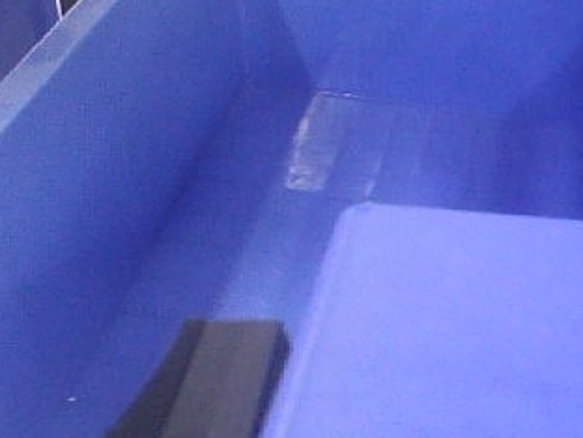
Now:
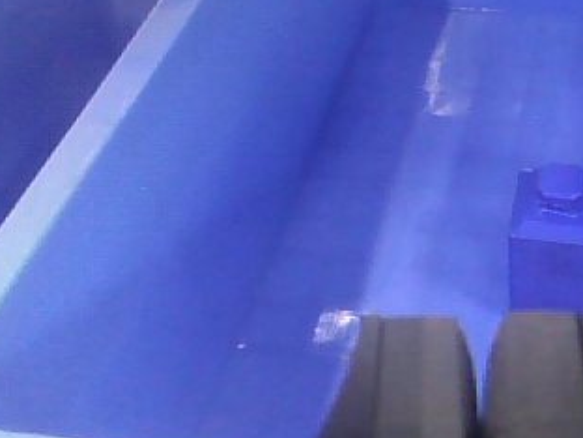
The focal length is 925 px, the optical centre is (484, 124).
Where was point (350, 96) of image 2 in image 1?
[208, 167]
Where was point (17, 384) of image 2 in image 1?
out of view
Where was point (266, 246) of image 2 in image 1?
[108, 303]
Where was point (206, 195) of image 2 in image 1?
[51, 246]
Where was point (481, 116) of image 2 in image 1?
[333, 193]
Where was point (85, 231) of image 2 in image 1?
out of view
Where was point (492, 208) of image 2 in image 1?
hidden
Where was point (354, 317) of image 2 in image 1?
hidden
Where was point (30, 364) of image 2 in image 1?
out of view
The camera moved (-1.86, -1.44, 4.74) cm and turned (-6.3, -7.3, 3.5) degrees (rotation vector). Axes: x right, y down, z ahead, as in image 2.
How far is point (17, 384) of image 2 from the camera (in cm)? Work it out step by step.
Match in image 1: out of view, so can't triangulate
Depth ≈ 31.1 cm
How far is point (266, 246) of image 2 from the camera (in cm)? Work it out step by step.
Match in image 1: (108, 303)
Lens distortion: small
Corrected for the turn = (108, 303) rotated by (6.3, 7.3, -3.5) degrees = (252, 212)
Disparity in y = 212 - 246 = -34 px
Pixels from centre = 212 - 124 = 88 px
Depth = (focal length × move down - pixels from centre × move ahead) / disparity = (925 × (-1.44) - 88 × 4.74) / (-34) = (-1332 - 417.12) / (-34) = -1749.12 / (-34) = 51.4 cm
